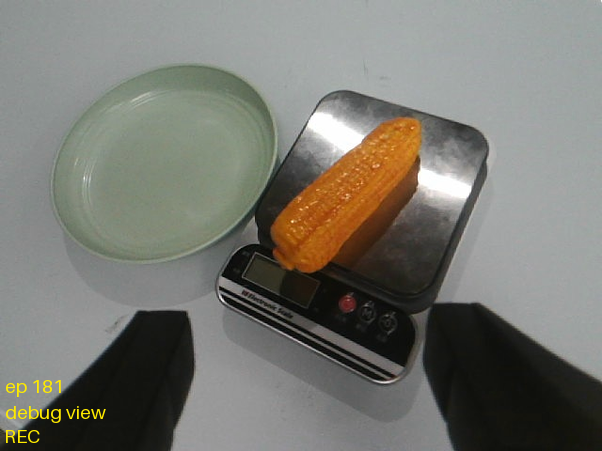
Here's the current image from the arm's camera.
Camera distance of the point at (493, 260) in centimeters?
Around 33.8 cm
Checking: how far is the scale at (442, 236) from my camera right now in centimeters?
Around 31.1 cm
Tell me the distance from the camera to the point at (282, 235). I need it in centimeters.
Around 28.6 cm
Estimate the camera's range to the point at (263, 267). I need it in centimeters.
Around 33.6 cm
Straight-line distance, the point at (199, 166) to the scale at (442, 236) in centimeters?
Around 21.2 cm
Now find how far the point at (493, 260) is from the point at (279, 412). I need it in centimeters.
Around 18.5 cm
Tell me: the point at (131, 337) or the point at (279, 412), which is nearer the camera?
The point at (131, 337)
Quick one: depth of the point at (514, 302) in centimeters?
Around 32.4 cm
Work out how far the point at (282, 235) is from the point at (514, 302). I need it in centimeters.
Around 17.0 cm
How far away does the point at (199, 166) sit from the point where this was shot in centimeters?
Around 40.4 cm
